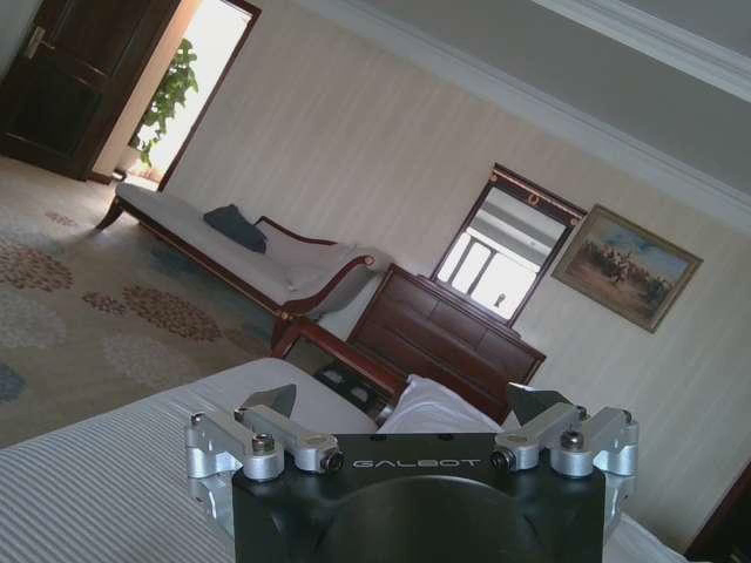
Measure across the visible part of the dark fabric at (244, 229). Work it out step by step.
Physical span ≈ 44.2 cm
Edge pixels: (214, 210), (265, 242)
Apparent span = √((265 − 214)² + (242 − 210)²) = 60 px
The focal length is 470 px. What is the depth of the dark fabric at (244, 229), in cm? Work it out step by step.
Distance = focal length × physical span / apparent span = 470 × 44.2 / 60 = 346.2 cm
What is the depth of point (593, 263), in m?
3.245
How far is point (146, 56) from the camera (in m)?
3.915
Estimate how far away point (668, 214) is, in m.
3.167
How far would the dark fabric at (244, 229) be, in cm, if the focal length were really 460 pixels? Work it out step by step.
Distance = focal length × physical span / apparent span = 460 × 44.2 / 60 = 338.9 cm
